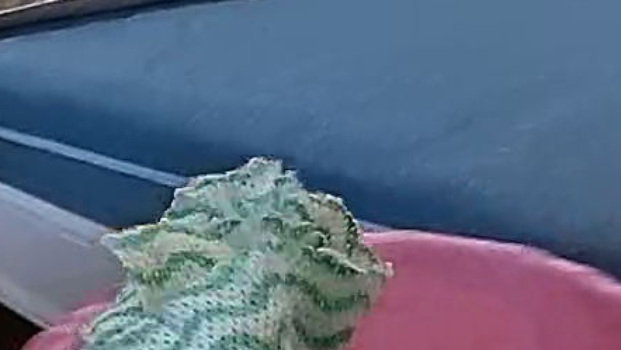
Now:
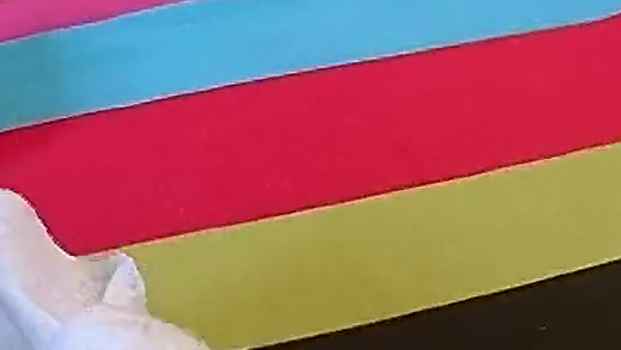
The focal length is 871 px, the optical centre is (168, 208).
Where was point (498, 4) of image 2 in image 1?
out of view
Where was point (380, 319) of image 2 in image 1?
out of view
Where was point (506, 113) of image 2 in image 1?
out of view
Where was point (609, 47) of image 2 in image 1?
out of view
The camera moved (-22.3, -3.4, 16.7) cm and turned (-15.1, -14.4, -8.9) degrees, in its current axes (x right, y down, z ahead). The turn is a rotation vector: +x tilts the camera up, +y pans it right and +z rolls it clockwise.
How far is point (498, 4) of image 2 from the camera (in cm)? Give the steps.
Same point in image 1: out of view, so can't triangulate
Estimated depth ≈ 30.1 cm
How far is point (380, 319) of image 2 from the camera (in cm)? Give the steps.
Same point in image 1: out of view, so can't triangulate
Estimated depth ≈ 19.5 cm
